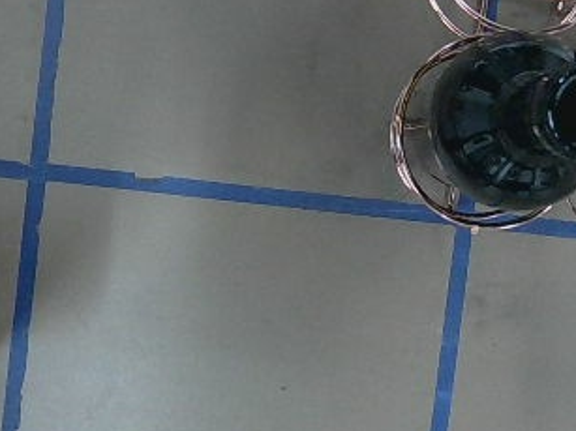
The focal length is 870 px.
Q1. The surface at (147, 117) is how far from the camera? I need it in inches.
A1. approximately 19.8 in

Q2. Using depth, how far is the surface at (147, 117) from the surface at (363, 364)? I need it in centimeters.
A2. approximately 18.8 cm

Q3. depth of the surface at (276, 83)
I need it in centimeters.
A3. approximately 49.5 cm

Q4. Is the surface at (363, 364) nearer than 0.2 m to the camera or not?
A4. nope

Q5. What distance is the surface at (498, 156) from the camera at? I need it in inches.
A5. approximately 12.4 in

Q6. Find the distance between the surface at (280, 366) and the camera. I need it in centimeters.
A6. approximately 50.7 cm

